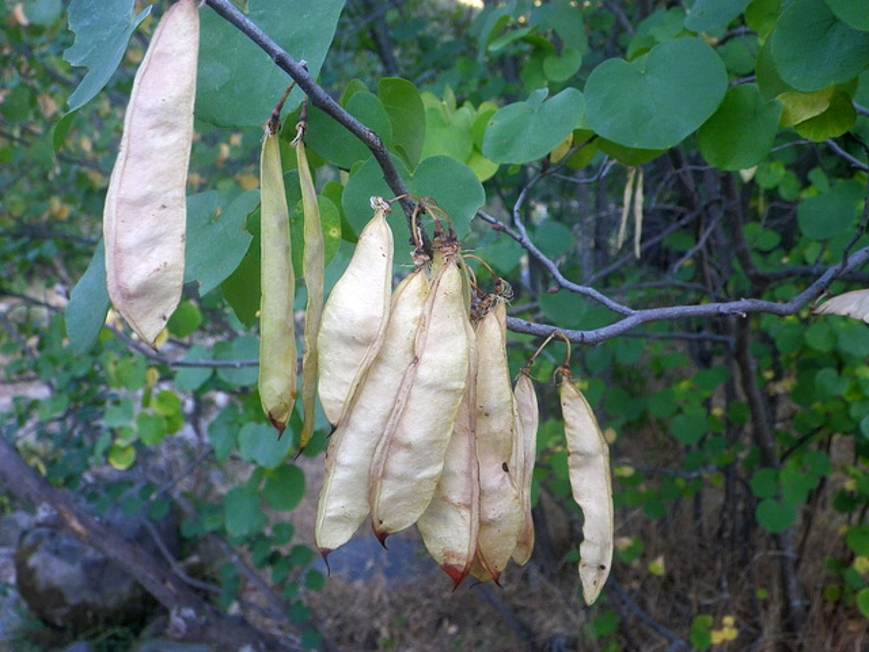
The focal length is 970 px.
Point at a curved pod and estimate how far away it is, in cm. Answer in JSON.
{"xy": [589, 486], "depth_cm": 29.6}
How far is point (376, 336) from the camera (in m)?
0.246
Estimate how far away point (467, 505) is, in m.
0.256
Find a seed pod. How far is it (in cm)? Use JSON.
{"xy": [314, 291], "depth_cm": 25.7}
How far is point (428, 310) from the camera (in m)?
0.248
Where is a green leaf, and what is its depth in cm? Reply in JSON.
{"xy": [656, 94], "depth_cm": 35.1}
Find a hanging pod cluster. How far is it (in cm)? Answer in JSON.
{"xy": [440, 417], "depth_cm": 24.4}
